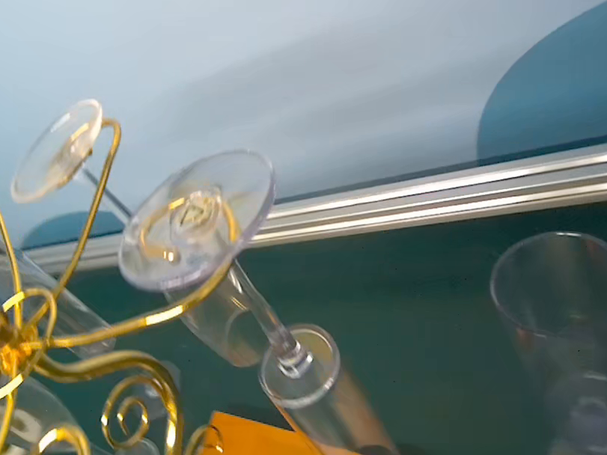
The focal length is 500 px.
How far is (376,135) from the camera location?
51.6 centimetres

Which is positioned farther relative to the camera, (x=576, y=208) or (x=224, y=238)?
(x=576, y=208)

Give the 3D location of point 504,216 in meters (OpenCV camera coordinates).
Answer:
(0.188, -0.009, 0.537)

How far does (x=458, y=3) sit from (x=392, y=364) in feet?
0.953

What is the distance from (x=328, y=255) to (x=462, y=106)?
21.3cm

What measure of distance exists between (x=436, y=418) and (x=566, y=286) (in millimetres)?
253

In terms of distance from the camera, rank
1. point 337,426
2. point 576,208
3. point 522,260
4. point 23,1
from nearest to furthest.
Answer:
point 522,260 < point 337,426 < point 23,1 < point 576,208

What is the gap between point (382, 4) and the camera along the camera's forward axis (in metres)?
0.414

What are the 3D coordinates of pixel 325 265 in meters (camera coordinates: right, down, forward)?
(0.021, 0.041, 0.600)

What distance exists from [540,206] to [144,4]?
0.382m

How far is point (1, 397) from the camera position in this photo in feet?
0.714

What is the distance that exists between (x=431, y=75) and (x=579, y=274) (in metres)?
0.266

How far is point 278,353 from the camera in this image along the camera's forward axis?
26.6cm

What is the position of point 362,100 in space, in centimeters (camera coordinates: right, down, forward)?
(4.9, -10.9, 48.6)

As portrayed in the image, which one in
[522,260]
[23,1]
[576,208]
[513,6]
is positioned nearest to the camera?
[522,260]

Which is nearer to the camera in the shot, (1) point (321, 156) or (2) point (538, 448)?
(2) point (538, 448)

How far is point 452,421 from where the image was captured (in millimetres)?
444

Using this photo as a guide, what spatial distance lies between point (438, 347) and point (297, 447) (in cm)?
15.3

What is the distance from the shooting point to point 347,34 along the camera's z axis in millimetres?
435

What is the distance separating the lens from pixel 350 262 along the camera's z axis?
0.586 metres

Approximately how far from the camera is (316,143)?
53.6 centimetres

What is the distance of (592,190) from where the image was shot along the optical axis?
0.457 m

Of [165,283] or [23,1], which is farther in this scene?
[23,1]
